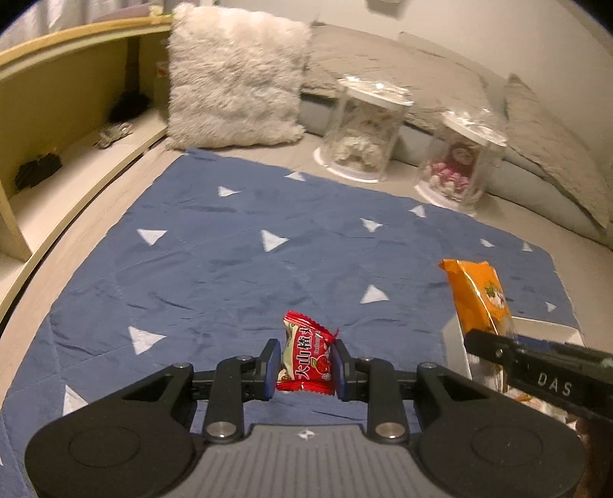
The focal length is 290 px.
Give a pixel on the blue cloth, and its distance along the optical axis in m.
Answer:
(229, 268), 0.370 m

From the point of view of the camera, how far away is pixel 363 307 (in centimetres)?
38.7

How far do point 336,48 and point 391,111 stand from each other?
35.8cm

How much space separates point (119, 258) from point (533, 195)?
4.035ft

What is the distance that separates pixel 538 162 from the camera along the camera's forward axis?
2.394ft

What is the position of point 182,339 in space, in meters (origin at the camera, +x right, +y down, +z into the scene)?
(-0.135, 0.066, 0.286)

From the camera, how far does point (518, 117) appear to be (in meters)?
0.737

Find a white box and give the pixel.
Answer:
(552, 329)

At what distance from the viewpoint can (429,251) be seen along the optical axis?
486 mm

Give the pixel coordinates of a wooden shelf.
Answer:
(57, 126)

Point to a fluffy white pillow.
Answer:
(233, 77)

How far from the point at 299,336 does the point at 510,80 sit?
4.536ft

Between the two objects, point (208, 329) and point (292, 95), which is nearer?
point (208, 329)

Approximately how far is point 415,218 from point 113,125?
2.685ft

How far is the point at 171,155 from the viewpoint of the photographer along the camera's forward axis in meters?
0.536

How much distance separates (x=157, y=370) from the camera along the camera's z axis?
25.3 cm

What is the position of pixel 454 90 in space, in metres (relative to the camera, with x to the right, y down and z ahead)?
(0.500, -0.636, 0.711)

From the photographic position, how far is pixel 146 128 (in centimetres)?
56.0

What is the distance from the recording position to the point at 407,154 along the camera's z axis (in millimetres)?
782

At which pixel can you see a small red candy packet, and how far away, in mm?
[306, 358], 141 mm

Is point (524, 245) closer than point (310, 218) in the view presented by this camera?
No

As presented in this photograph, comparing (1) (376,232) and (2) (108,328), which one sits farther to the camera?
(1) (376,232)
